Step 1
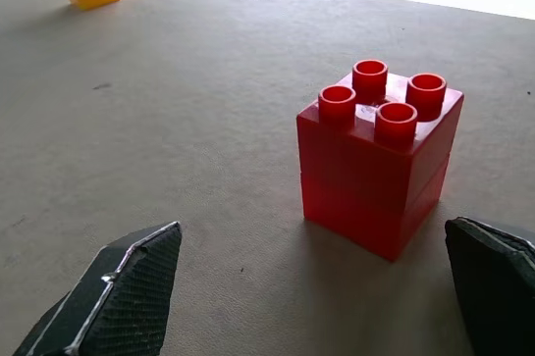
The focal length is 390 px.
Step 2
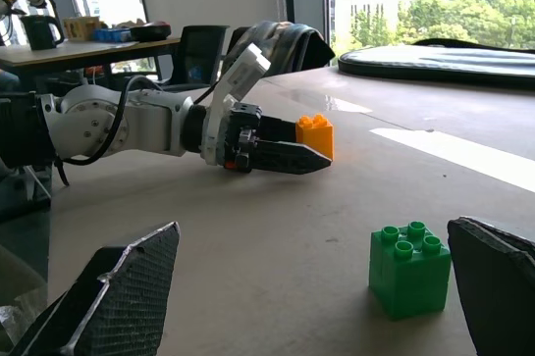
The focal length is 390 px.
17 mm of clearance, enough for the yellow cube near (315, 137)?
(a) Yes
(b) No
(b)
